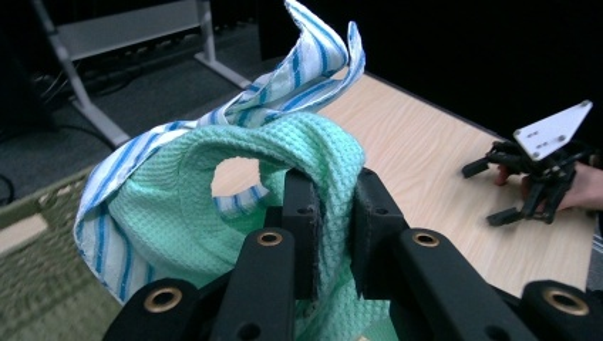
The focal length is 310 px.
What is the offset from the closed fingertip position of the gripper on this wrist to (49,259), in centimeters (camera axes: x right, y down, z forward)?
(-27.0, 8.4, 20.2)

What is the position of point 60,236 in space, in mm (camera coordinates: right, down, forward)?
(-246, 67, 312)

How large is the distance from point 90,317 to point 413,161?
0.49 meters

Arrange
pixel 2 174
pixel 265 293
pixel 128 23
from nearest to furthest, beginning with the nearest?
pixel 265 293 → pixel 2 174 → pixel 128 23

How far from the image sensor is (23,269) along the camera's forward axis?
302 millimetres

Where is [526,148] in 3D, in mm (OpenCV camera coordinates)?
(289, -29, 393)

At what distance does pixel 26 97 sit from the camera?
121.0cm

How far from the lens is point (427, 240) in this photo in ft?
0.23

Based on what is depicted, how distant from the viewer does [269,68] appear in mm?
2049

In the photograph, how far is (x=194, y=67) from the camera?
1958mm

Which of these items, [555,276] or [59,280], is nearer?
[59,280]

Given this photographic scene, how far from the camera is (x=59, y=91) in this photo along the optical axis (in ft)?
5.08

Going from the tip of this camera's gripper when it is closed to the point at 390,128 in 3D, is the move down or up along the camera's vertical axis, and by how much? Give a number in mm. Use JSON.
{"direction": "up", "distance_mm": 87}

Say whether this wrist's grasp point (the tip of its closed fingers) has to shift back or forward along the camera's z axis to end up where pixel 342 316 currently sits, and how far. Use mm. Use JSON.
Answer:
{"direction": "back", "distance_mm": 21}

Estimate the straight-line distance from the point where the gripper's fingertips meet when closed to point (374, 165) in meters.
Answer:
0.41

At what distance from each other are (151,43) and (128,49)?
159mm

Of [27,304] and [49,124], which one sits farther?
[49,124]

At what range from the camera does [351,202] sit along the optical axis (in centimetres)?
9.4

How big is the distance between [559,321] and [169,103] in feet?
6.06

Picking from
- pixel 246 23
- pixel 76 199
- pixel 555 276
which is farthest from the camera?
pixel 246 23

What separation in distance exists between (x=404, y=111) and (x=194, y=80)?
1.57m

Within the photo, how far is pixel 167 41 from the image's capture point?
2.10 metres

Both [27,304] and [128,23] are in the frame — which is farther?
[128,23]

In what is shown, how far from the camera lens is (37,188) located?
123.8 cm

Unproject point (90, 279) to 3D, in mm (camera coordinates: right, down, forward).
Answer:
(-231, 119, 335)

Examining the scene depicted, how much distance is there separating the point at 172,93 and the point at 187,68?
0.895 ft

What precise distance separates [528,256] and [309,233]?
47.1cm
